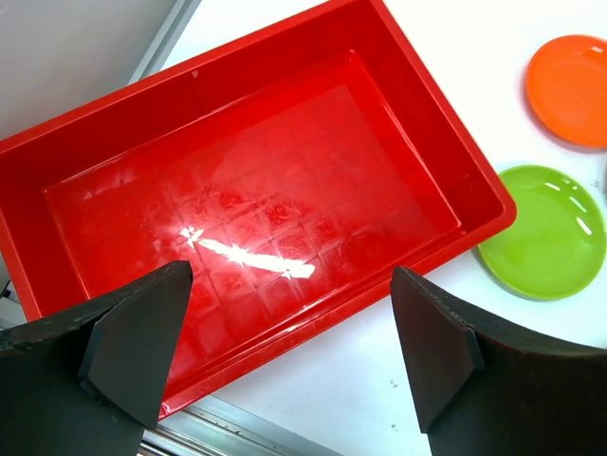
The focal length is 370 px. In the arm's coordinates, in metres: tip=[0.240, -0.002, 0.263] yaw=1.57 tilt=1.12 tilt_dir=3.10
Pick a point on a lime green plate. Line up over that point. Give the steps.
Lime green plate: at (548, 256)
Spot straight below the gripper: (282, 304)
Error right in the picture ≈ 0.295 m
Error up in the picture ≈ 0.053 m
Picture right, in the arm's axes = (cos(yaw), sin(yaw)) = (cos(1.57), sin(1.57)) = (0.001, 1.000)
Picture up, in the arm's axes = (-sin(yaw), cos(yaw)) = (-1.000, 0.001)
Move = error right * picture right + error up * picture up = 0.295 * (0.001, 1.000) + 0.053 * (-1.000, 0.001) = (-0.053, 0.295) m
Goal = tip + move = (0.240, -0.002) + (-0.053, 0.295) = (0.187, 0.293) m
Distance to move = sqrt((-0.053)^2 + 0.295^2) = 0.300 m
Lined up already (within 0.02 m)? 0.300 >= 0.02, so no
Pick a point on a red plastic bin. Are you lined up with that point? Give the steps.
Red plastic bin: at (298, 161)
Spot straight below the gripper: (282, 304)
Error right in the picture ≈ 0.014 m
Error up in the picture ≈ 0.159 m
Picture right, in the arm's axes = (cos(yaw), sin(yaw)) = (cos(1.57), sin(1.57)) = (0.001, 1.000)
Picture up, in the arm's axes = (-sin(yaw), cos(yaw)) = (-1.000, 0.001)
Move = error right * picture right + error up * picture up = 0.014 * (0.001, 1.000) + 0.159 * (-1.000, 0.001) = (-0.159, 0.014) m
Goal = tip + move = (0.240, -0.002) + (-0.159, 0.014) = (0.081, 0.012) m
Distance to move = sqrt((-0.159)^2 + 0.014^2) = 0.160 m
Lined up (within 0.02 m)? 0.160 >= 0.02, so no
